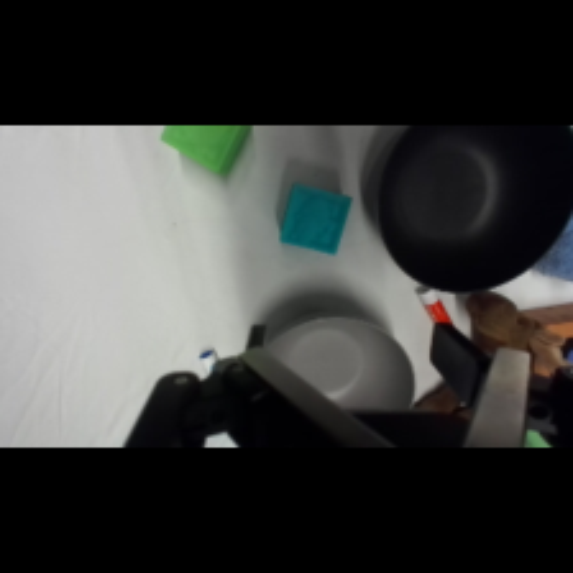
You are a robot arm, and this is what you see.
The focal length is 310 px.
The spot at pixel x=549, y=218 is 5 cm above the table.
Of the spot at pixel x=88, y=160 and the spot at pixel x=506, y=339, the spot at pixel x=88, y=160 is lower.
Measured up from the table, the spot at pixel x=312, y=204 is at 5 cm.
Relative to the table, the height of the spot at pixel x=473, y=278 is 5 cm.
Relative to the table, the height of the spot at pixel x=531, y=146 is 3 cm.
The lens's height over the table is 35 cm.
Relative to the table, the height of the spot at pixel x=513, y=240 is 3 cm.
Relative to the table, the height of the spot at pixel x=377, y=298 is 0 cm.
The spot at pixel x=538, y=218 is 4 cm above the table.
